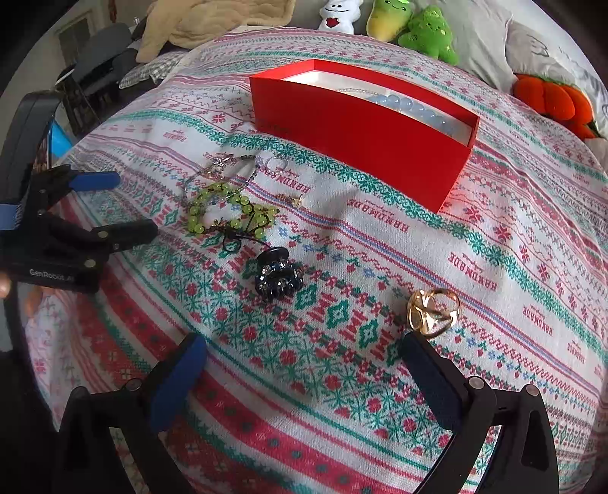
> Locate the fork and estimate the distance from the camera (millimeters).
no fork visible
